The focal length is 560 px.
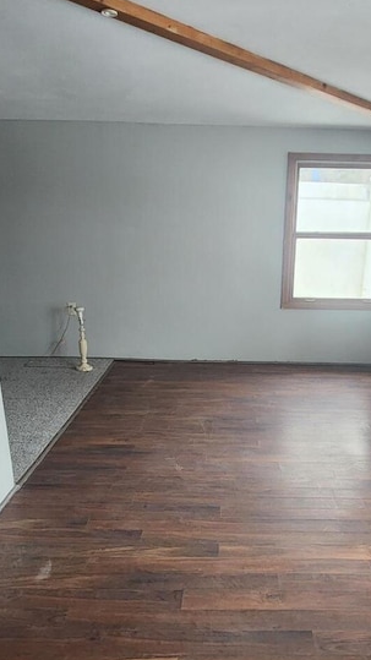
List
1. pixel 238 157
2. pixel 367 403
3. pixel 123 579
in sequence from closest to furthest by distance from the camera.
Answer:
pixel 123 579, pixel 367 403, pixel 238 157

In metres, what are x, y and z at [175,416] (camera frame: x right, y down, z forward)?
(-0.07, 0.69, 4.27)

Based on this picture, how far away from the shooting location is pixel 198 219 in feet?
19.1

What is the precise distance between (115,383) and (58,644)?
3423 mm

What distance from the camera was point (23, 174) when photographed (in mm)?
5949

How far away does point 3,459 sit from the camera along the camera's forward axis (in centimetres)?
294

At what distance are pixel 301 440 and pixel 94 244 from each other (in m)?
3.14

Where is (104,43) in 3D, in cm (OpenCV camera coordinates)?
(-43, -155, 372)

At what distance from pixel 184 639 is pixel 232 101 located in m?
4.13

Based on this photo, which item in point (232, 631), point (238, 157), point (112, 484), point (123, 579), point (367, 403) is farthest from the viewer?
point (238, 157)

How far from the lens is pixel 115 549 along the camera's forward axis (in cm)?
246

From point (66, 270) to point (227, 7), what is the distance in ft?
11.2

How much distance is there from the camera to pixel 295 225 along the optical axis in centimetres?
573

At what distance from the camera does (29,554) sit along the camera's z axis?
244 centimetres

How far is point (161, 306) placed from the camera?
5966mm

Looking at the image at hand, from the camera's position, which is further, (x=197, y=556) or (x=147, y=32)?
(x=147, y=32)

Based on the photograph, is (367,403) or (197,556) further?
(367,403)

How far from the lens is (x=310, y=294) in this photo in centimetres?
585

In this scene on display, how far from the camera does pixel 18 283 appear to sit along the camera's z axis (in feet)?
19.9

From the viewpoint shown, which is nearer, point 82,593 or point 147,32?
point 82,593

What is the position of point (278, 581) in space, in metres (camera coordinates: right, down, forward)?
(0.39, 1.06, 2.18)

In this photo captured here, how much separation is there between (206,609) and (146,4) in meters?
2.80

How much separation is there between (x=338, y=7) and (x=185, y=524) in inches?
96.0
